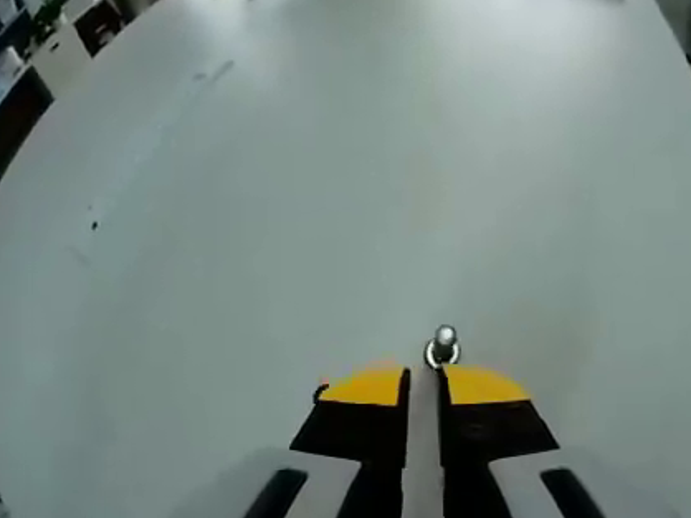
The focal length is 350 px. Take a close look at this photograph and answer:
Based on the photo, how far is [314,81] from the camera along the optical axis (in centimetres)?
31.6

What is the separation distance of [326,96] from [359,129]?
0.061 meters

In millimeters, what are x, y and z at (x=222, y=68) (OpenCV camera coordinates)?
(-167, -228, 374)

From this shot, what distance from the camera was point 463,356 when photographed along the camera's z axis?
185mm

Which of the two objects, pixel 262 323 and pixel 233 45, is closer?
pixel 262 323

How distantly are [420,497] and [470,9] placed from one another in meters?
0.498

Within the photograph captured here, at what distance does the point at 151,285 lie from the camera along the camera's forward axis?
0.838ft

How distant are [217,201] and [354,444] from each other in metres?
0.242

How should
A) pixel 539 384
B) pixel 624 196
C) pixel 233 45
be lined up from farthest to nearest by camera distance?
pixel 233 45
pixel 624 196
pixel 539 384

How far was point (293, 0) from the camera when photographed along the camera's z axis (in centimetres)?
43.3

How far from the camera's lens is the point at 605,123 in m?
0.224

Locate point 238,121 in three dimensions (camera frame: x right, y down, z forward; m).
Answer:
(-0.110, -0.129, 0.314)

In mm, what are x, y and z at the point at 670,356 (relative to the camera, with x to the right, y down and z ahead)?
(199, 75, 143)

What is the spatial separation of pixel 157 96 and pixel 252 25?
17.3 centimetres

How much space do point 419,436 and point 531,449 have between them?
4.78 inches

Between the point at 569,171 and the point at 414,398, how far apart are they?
7.69 inches

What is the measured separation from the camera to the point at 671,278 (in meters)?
0.161

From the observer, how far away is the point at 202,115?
0.335 m

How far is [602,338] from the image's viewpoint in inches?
6.49

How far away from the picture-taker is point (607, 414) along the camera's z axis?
14.6 centimetres

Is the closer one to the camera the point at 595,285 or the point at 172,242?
the point at 595,285

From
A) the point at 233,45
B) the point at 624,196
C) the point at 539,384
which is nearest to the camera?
the point at 539,384

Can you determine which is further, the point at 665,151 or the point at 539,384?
the point at 665,151
